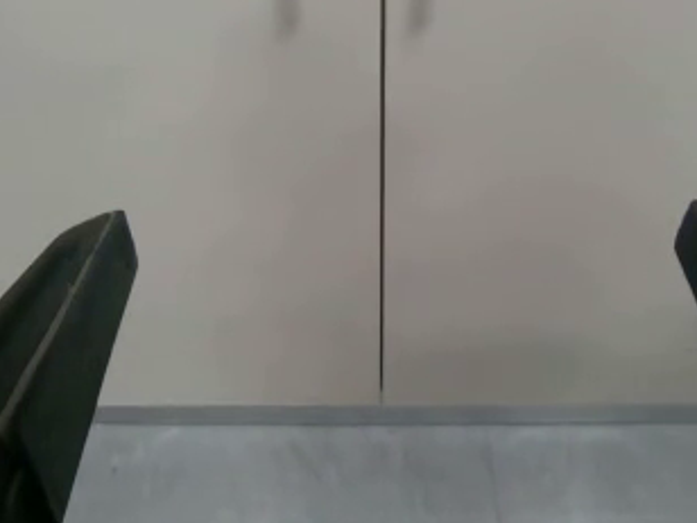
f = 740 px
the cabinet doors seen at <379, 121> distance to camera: 18.9 in
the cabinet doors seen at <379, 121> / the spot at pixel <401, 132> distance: 0.7 in
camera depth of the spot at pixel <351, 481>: 29.3 in
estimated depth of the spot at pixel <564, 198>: 20.7 in
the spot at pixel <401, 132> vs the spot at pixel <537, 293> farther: The spot at pixel <537, 293>
